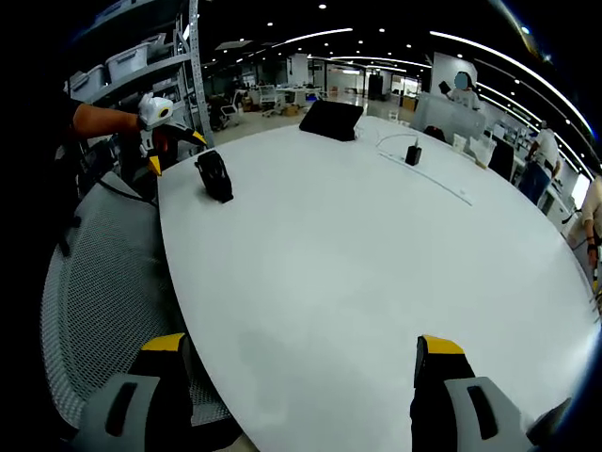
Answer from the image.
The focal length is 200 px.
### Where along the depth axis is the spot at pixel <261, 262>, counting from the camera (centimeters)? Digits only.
24

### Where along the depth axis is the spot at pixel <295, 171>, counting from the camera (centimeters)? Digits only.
39

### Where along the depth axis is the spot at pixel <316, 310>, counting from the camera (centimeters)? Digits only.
20

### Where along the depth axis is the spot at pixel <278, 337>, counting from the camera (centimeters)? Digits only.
18

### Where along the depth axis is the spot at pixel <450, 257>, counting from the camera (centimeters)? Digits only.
23

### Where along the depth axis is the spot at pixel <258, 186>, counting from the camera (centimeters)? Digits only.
36

